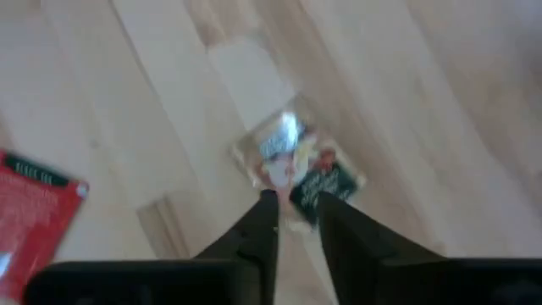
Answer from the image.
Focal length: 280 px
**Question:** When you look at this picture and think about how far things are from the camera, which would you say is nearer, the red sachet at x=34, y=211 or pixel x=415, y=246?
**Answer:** pixel x=415, y=246

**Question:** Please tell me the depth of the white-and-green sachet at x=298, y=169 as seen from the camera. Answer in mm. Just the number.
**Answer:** 181

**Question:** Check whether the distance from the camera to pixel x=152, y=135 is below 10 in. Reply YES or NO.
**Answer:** YES

